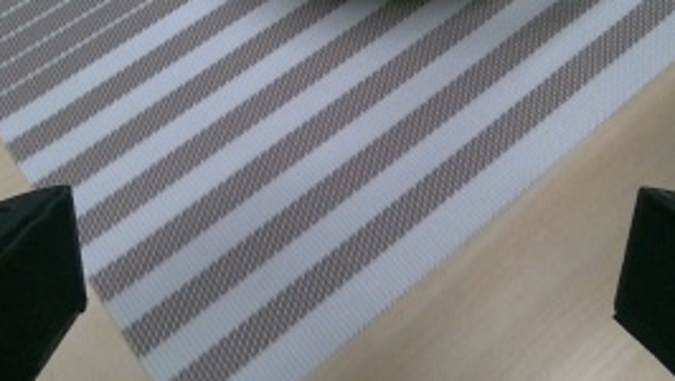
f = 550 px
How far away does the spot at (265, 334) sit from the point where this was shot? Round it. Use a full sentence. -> The spot at (265, 334) lies at roughly 18 cm from the camera.
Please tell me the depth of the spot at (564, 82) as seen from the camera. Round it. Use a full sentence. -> In camera coordinates, the spot at (564, 82) has a depth of 22 cm.
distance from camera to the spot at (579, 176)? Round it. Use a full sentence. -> The distance from the camera to the spot at (579, 176) is 20 cm.
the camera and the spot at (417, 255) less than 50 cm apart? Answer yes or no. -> Yes
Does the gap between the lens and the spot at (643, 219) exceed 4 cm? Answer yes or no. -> Yes
